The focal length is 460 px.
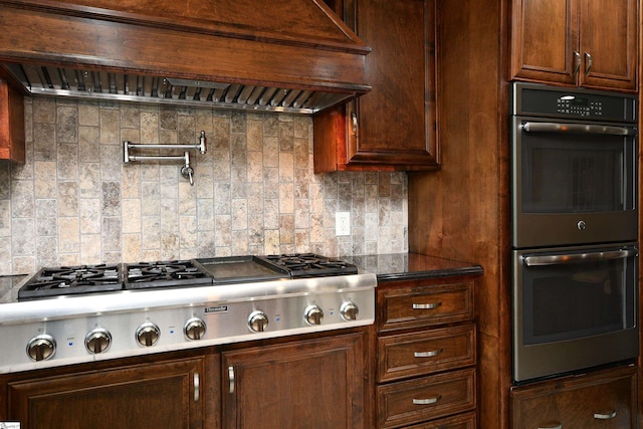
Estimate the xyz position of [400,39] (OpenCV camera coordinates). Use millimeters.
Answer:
(375, -830, 2166)

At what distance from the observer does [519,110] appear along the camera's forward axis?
6.31ft

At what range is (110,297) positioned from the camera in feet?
4.58

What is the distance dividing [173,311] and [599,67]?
2113 mm

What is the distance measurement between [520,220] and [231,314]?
1247 mm

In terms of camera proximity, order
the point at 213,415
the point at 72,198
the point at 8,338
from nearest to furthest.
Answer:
1. the point at 8,338
2. the point at 213,415
3. the point at 72,198

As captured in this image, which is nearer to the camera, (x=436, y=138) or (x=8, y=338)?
(x=8, y=338)

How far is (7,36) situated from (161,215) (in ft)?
2.95

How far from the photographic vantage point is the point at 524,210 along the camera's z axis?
194cm

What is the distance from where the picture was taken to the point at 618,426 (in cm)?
218

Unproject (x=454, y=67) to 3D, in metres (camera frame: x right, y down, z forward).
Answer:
(0.63, -0.69, 2.16)

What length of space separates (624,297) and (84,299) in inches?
90.7

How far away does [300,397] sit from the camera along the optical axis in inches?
65.7

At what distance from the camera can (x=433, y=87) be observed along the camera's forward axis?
7.37ft

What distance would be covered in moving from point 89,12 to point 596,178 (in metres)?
2.15

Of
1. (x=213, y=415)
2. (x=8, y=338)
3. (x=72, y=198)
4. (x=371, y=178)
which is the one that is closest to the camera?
(x=8, y=338)

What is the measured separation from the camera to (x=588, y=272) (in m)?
2.07

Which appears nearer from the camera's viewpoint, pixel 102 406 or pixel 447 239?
pixel 102 406

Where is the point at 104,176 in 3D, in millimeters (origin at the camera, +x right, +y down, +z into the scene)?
(-930, -164, 1960)

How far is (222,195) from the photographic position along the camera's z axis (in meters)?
2.15

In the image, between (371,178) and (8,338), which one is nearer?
(8,338)

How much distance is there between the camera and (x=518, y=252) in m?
1.93

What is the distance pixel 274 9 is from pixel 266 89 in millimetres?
326
